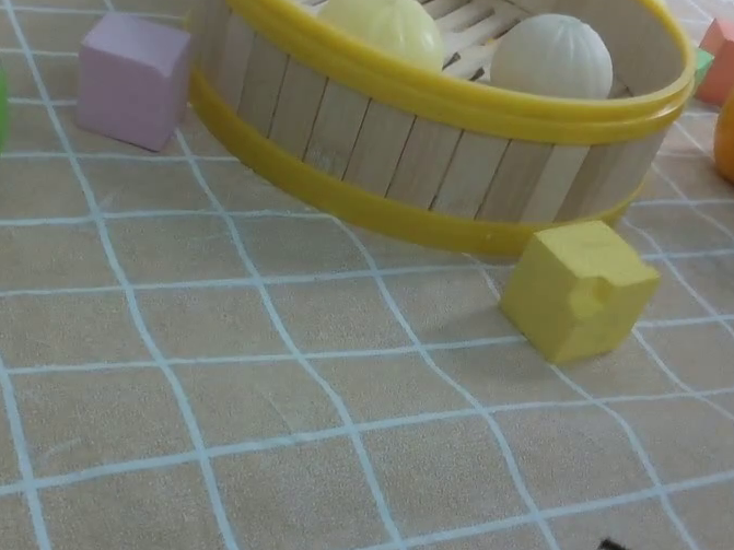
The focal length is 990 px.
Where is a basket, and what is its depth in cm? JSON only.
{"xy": [457, 163], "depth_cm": 35.6}
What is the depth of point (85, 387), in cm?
28.2
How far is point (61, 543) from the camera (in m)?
0.24
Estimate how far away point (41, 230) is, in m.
0.33
